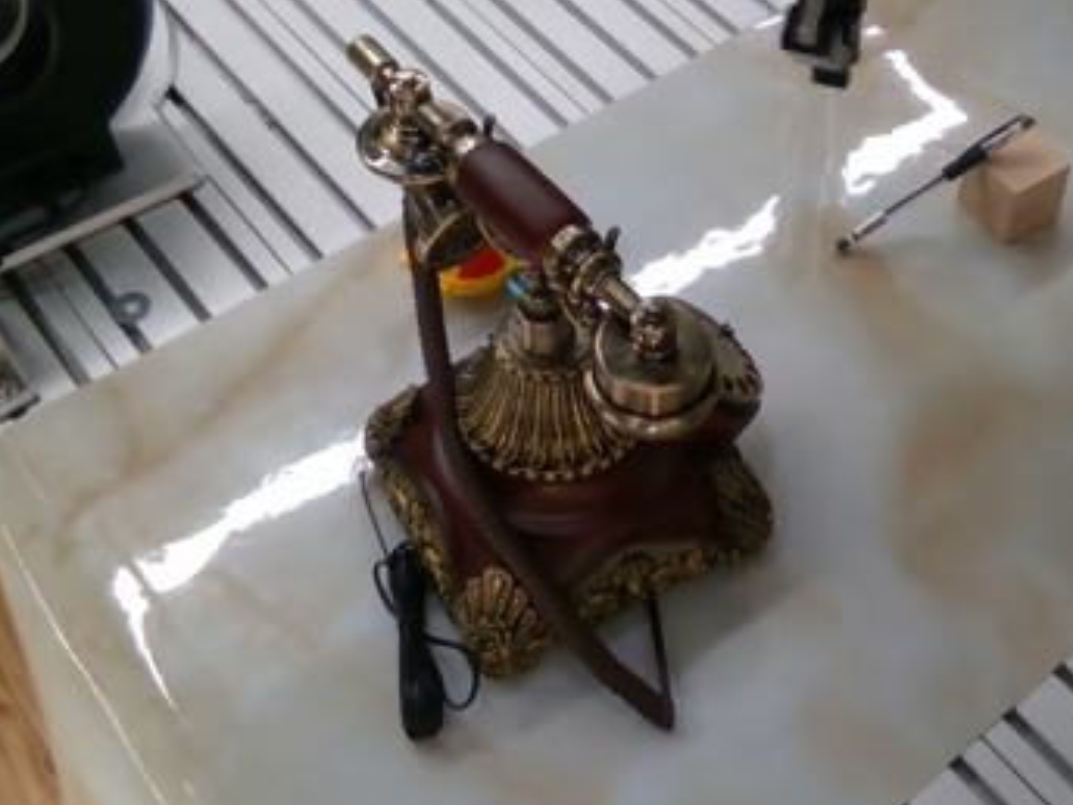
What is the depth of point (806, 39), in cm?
70.6
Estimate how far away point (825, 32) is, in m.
0.701
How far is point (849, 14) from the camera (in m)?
0.744
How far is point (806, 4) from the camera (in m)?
0.704
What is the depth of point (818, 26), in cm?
70.2
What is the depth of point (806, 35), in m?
0.704
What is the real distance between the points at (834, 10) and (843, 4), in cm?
0.6
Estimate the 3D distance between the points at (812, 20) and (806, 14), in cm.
0.4
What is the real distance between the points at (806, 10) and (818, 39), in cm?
1.5
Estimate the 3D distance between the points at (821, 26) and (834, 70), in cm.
8.2
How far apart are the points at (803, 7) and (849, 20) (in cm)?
5.1
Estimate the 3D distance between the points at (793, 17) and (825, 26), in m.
0.016
